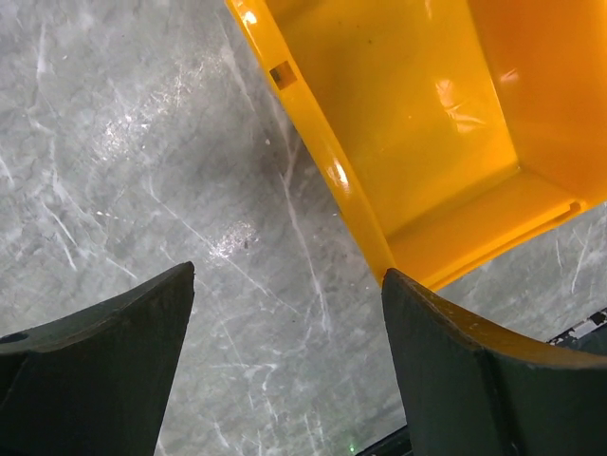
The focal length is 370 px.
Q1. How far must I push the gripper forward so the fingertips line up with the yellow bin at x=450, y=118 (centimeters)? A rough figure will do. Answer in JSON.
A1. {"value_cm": 10}

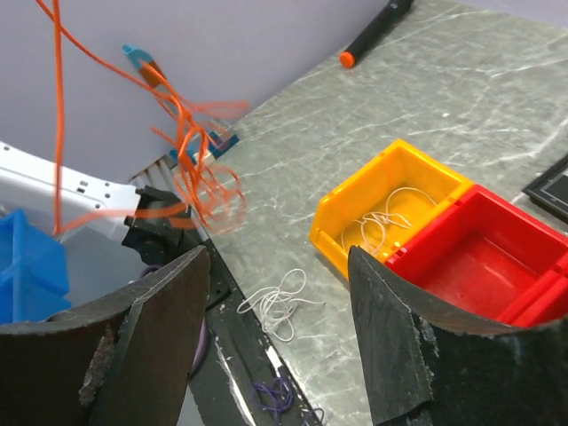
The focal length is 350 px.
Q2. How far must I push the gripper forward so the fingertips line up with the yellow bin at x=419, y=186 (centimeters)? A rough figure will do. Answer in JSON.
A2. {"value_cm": 26}

